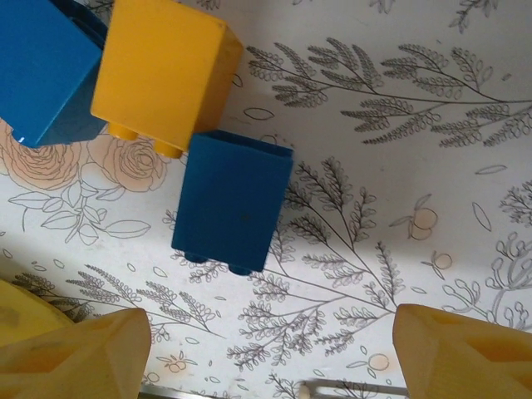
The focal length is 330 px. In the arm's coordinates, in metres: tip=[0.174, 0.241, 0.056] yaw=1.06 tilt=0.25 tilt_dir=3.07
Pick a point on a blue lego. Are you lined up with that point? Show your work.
Blue lego: pixel (233, 208)
Where the gripper would land: (282, 261)
Error right in the picture ≈ -0.013 m
Error up in the picture ≈ 0.031 m
Picture right, in the arm's axes = (cos(yaw), sin(yaw)) = (cos(1.06), sin(1.06)) = (0.489, 0.872)
Picture up, in the arm's axes = (-sin(yaw), cos(yaw)) = (-0.872, 0.489)
Move = error right × picture right + error up × picture up = -0.013 × (0.489, 0.872) + 0.031 × (-0.872, 0.489) = (-0.033, 0.004) m
Goal = tip + move = (0.174, 0.241) + (-0.033, 0.004) = (0.141, 0.245) m
Length of the move = √((-0.033)² + 0.004²) = 0.033 m
Lined up (within 0.02 m)? 0.033 ≥ 0.02, so no
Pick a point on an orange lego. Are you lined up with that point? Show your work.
Orange lego: pixel (162, 75)
Where the gripper would land: (282, 261)
Error right in the picture ≈ -0.031 m
Error up in the picture ≈ 0.070 m
Picture right, in the arm's axes = (cos(yaw), sin(yaw)) = (cos(1.06), sin(1.06)) = (0.489, 0.872)
Picture up, in the arm's axes = (-sin(yaw), cos(yaw)) = (-0.872, 0.489)
Move = error right × picture right + error up × picture up = -0.031 × (0.489, 0.872) + 0.070 × (-0.872, 0.489) = (-0.076, 0.007) m
Goal = tip + move = (0.174, 0.241) + (-0.076, 0.007) = (0.098, 0.248) m
Length of the move = √((-0.076)² + 0.007²) = 0.076 m
Lined up (within 0.02 m)? 0.076 ≥ 0.02, so no
